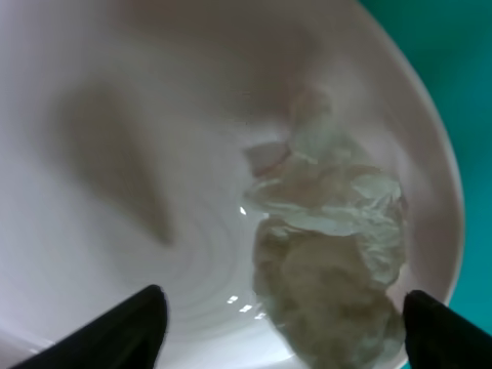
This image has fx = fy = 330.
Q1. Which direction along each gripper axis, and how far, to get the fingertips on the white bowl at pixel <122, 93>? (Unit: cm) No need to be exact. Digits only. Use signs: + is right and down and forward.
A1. [-4, -6, 1]

